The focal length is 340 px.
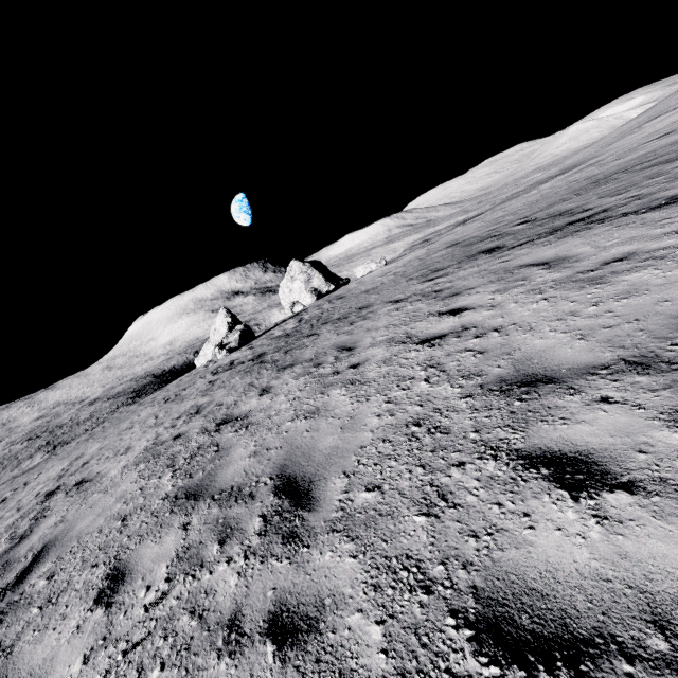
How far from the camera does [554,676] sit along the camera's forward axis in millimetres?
1363

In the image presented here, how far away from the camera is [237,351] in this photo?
20.3m

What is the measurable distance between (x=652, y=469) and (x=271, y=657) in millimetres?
2419

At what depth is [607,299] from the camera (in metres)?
3.91

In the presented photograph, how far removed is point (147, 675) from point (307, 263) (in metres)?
38.6

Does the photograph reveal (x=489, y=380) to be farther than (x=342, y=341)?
No

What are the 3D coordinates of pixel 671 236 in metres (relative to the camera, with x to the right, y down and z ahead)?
(4.58, -1.41, 4.67)

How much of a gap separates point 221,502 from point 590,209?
10.5 meters

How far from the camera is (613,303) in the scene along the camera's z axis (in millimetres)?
3760

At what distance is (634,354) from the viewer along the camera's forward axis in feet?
9.39

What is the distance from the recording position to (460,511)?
227 centimetres

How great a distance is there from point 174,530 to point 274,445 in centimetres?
142

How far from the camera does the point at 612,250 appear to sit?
520 cm

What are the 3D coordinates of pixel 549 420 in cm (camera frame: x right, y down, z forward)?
(164, 63, 264)

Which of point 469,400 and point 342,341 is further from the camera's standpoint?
point 342,341

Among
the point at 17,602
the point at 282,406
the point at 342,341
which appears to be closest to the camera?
the point at 17,602

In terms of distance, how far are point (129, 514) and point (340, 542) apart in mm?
3640

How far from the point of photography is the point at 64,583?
146 inches

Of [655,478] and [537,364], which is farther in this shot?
[537,364]

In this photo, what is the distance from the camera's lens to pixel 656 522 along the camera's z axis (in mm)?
1685

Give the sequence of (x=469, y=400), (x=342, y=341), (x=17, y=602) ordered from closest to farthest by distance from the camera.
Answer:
(x=469, y=400) → (x=17, y=602) → (x=342, y=341)

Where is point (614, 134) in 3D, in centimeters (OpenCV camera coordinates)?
(2232, -1658, 2742)

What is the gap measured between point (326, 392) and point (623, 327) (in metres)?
3.75
